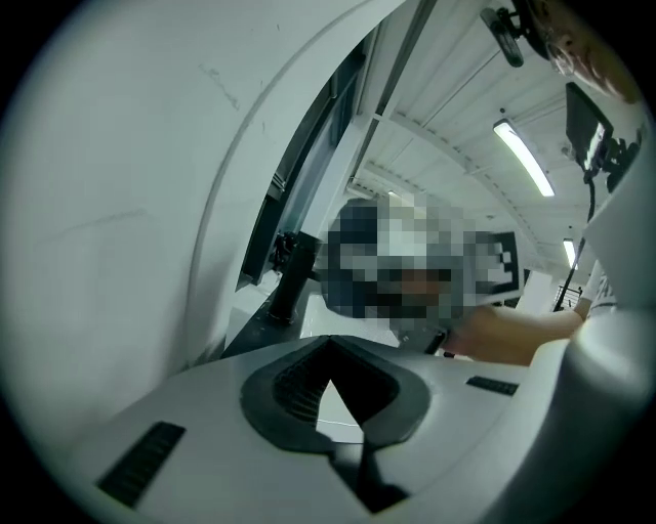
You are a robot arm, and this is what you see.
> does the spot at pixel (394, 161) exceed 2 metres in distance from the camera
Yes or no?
yes
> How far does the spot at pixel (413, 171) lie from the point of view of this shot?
2.87 metres
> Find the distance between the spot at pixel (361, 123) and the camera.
1.61 metres
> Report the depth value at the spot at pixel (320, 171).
1.75 metres
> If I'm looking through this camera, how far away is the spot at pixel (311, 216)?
1.80 metres
